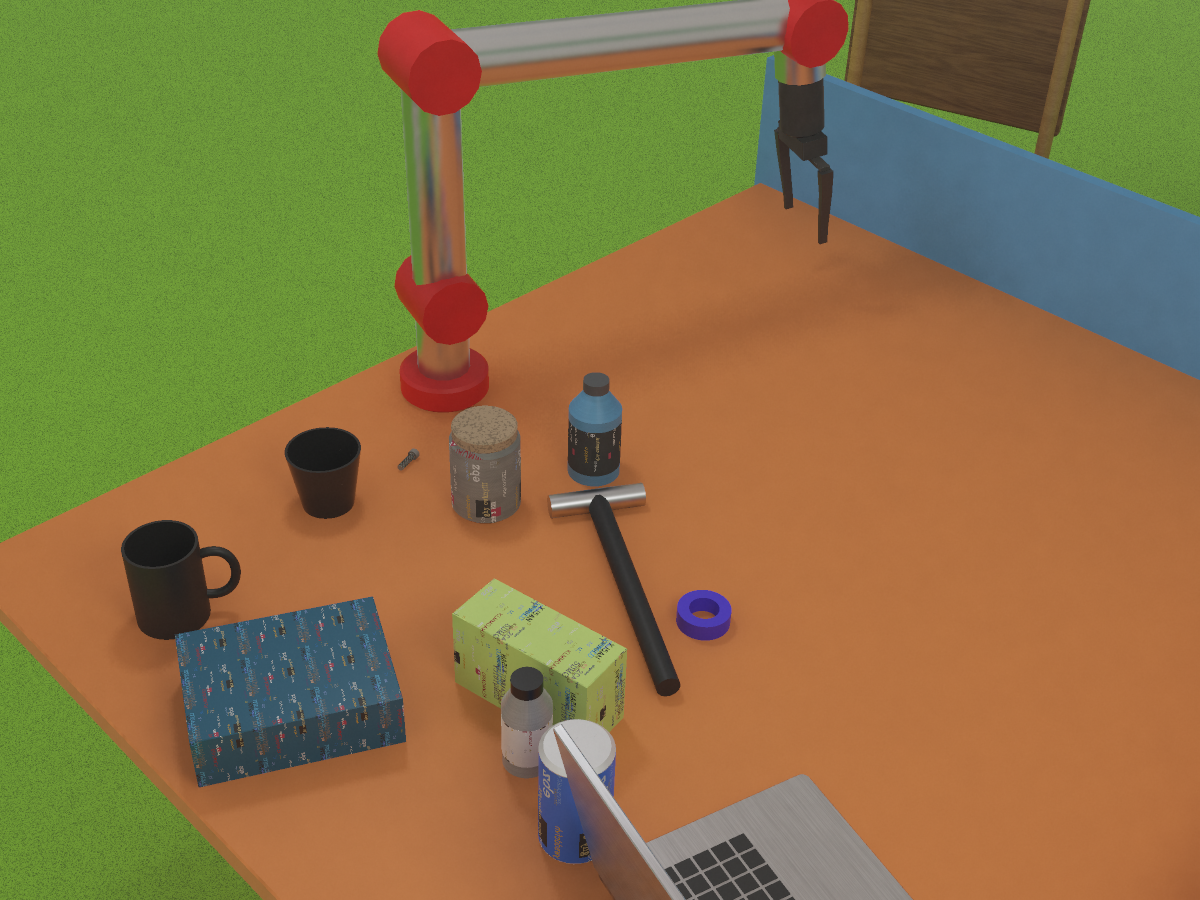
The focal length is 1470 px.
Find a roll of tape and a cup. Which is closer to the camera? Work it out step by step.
Roll of tape: at (699, 624), depth ≈ 152.2 cm
Cup: at (324, 455), depth ≈ 169.4 cm
Comparison: 152.2 < 169.4
Closer: roll of tape
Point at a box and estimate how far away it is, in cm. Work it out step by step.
Pixel: (542, 644)
Endpoints: (452, 619), (623, 709)
Apparent size = √((623 − 452)² + (709 − 619)²) = 193 px
Physical size ≈ 18.5 cm
Depth = focal length × physical size / apparent size = 1470 × 18.5 / 193 = 140.9 cm
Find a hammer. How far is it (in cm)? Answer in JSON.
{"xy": [623, 569], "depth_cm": 157.8}
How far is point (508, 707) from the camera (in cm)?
133.8
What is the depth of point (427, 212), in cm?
169.4
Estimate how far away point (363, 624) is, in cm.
144.8
